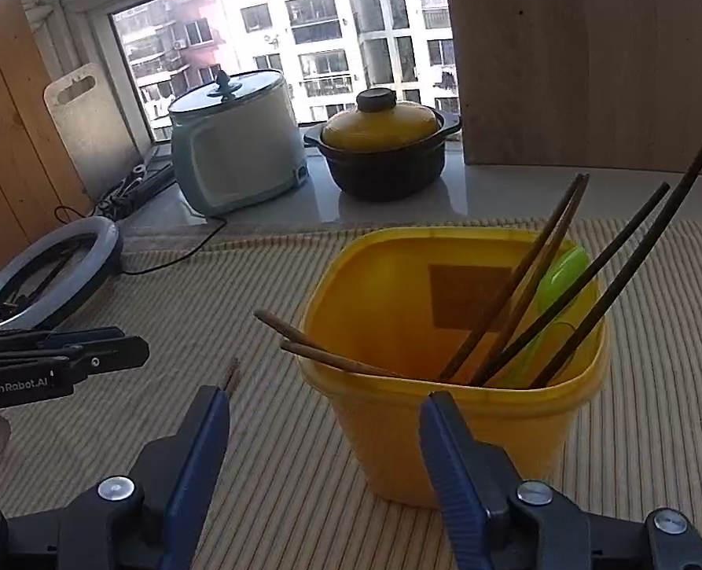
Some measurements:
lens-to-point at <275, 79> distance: 600 millimetres.
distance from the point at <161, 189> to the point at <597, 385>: 742 millimetres.
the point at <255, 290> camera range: 494 millimetres.
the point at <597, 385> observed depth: 179 millimetres.
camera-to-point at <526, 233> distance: 259 millimetres.
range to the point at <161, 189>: 758 millimetres.
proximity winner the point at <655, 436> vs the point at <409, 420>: The point at <409, 420>.
